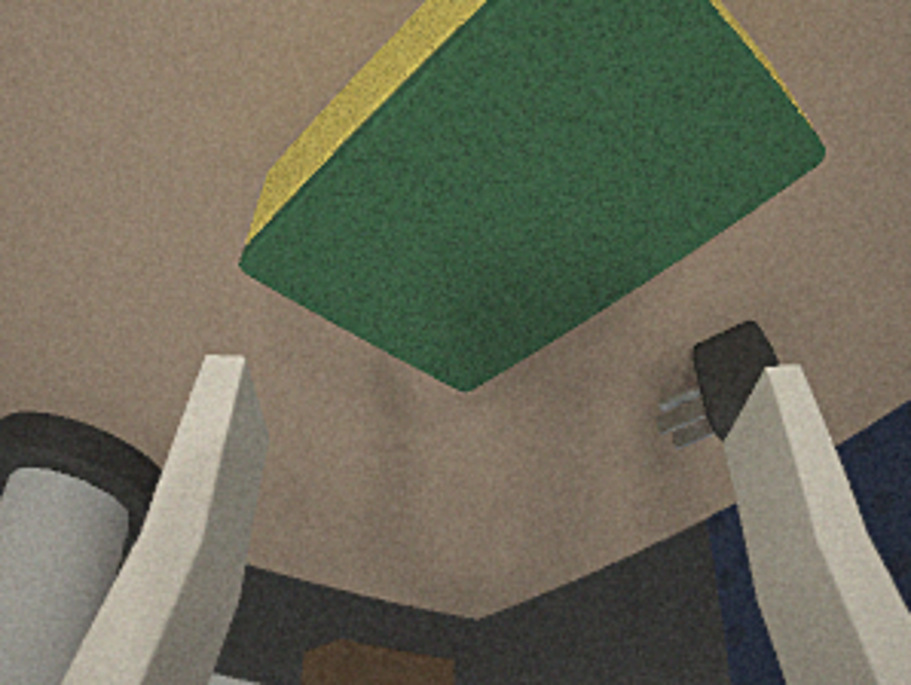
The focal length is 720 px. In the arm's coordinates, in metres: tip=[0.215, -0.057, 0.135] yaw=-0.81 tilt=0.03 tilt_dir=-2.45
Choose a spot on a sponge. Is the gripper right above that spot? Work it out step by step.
Sponge: pixel (530, 145)
Going straight down, the gripper lands at: (498, 197)
Offset right in the image ~ 0.005 m
Offset up in the image ~ 0.013 m
Image right, in the arm's axes = (cos(yaw), sin(yaw)) = (cos(-0.81), sin(-0.81)) = (0.689, -0.724)
Image up, in the arm's axes = (-sin(yaw), cos(yaw)) = (0.724, 0.689)
Move = offset right * image right + offset up * image up = 0.005 * (0.689, -0.724) + 0.013 * (0.724, 0.689) = (0.013, 0.005) m
New position = tip + move = (0.215, -0.057) + (0.013, 0.005) = (0.228, -0.052) m
Distance to move = sqrt(0.013**2 + 0.005**2) = 0.014 m
Lined up (within 0.02 m)? 0.014 < 0.02, so yes
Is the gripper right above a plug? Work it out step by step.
Plug: pixel (722, 383)
Going straight down, the gripper lands at: (498, 197)
Offset right in the image ~ 0.074 m
Offset up in the image ~ -0.080 m
Image right, in the arm's axes = (cos(yaw), sin(yaw)) = (cos(-0.81), sin(-0.81)) = (0.689, -0.724)
Image up, in the arm's axes = (-sin(yaw), cos(yaw)) = (0.724, 0.689)
Move = offset right * image right + offset up * image up = 0.074 * (0.689, -0.724) + (-0.080) * (0.724, 0.689) = (-0.007, -0.109) m
New position = tip + move = (0.215, -0.057) + (-0.007, -0.109) = (0.208, -0.166) m
Distance to move = sqrt((-0.007)**2 + (-0.109)**2) = 0.109 m
Lined up (within 0.02 m)? 0.109 >= 0.02, so no
